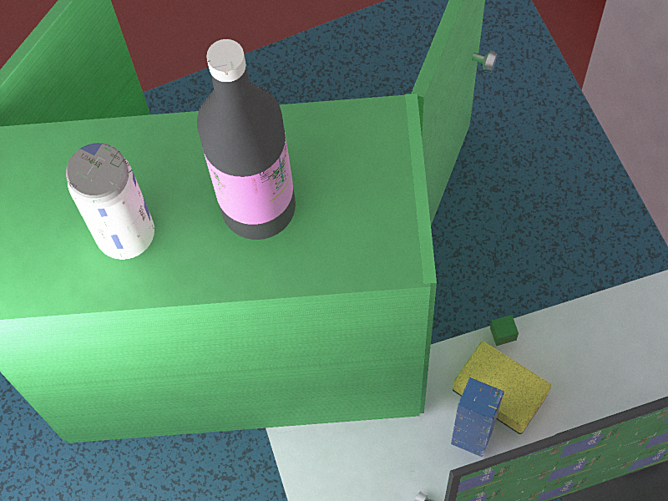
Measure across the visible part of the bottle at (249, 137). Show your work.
Physical size ~ 7.3 cm
Edges: (204, 150), (283, 128)
Apparent size = sqrt((283 - 204)**2 + (150 - 128)**2) = 82 px
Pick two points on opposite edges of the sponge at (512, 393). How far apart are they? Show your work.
Physical size ~ 10.8 cm
Edges: (466, 364), (537, 410)
Apparent size = sqrt((537 - 466)**2 + (410 - 364)**2) = 85 px
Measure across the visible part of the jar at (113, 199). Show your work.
Physical size ~ 5.8 cm
Edges: (82, 215), (138, 187)
Apparent size = sqrt((138 - 82)**2 + (215 - 187)**2) = 63 px
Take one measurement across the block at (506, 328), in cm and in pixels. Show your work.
Physical size ~ 3.4 cm
Edges: (491, 333), (516, 326)
Apparent size = sqrt((516 - 491)**2 + (333 - 326)**2) = 26 px
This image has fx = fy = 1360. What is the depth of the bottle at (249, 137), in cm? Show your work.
Depth = focal length * physical size / apparent size = 1360 * 7.3 / 82 = 121.1 cm
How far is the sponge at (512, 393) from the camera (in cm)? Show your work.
Depth = focal length * physical size / apparent size = 1360 * 10.8 / 85 = 172.8 cm
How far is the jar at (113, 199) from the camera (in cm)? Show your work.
Depth = focal length * physical size / apparent size = 1360 * 5.8 / 63 = 125.2 cm
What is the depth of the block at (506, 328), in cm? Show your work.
Depth = focal length * physical size / apparent size = 1360 * 3.4 / 26 = 177.8 cm
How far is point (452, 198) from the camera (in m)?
1.914
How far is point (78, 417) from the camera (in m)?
1.693
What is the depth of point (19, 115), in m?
1.508
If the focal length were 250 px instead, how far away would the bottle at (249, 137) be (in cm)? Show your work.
Depth = focal length * physical size / apparent size = 250 * 7.3 / 82 = 22.3 cm
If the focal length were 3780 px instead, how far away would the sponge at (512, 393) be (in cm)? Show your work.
Depth = focal length * physical size / apparent size = 3780 * 10.8 / 85 = 480.3 cm
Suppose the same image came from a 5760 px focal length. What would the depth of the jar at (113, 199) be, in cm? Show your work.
Depth = focal length * physical size / apparent size = 5760 * 5.8 / 63 = 530.3 cm
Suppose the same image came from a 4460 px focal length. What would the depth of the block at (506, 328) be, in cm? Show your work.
Depth = focal length * physical size / apparent size = 4460 * 3.4 / 26 = 583.2 cm
